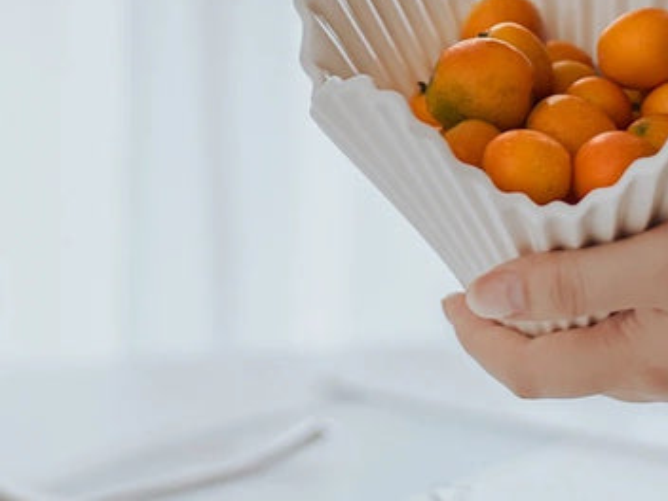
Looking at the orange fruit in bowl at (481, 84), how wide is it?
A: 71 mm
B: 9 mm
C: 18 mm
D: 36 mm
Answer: D
